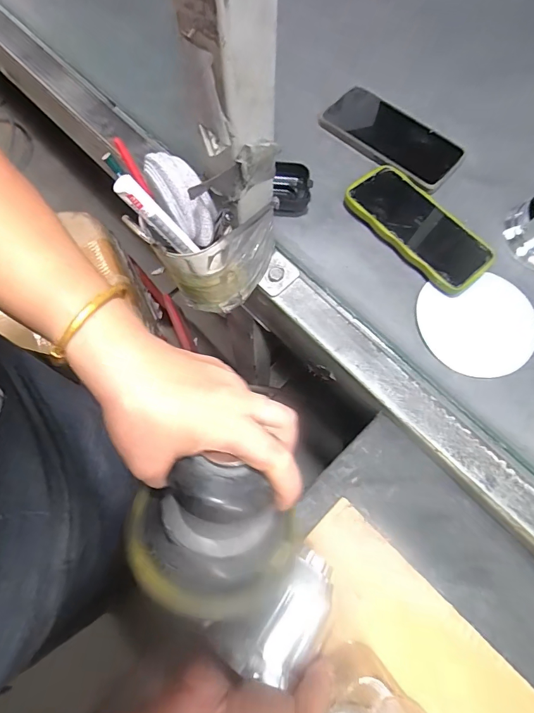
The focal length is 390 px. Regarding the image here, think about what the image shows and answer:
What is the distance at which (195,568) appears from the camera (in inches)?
9.35

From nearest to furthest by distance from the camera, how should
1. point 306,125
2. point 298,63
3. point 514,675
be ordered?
point 514,675 < point 306,125 < point 298,63

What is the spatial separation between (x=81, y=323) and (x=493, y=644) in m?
0.389

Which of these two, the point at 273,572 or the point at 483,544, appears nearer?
the point at 273,572

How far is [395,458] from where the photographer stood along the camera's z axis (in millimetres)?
358

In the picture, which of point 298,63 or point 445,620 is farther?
point 298,63

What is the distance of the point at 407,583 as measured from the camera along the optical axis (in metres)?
0.323

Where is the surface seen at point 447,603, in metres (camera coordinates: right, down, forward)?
(0.148, 0.203, 0.319)

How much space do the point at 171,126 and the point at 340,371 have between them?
36.8 cm

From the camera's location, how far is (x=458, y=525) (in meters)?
0.342

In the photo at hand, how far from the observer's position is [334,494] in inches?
13.67

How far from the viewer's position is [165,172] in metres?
0.301

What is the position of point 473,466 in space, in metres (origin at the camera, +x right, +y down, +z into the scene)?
(0.181, 0.097, 0.341)

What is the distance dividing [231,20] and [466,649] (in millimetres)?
448

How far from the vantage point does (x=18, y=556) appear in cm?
21.3

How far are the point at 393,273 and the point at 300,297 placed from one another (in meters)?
0.104

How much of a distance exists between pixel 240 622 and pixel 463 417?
0.829ft

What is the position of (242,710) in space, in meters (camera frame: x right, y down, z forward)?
(-0.013, 0.185, 0.204)

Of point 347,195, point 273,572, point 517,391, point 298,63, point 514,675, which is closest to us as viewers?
point 273,572

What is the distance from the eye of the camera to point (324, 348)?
1.241ft

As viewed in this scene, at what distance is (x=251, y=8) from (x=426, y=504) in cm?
37.5

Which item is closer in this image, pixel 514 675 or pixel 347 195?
pixel 514 675

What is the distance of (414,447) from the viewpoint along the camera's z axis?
0.360 metres
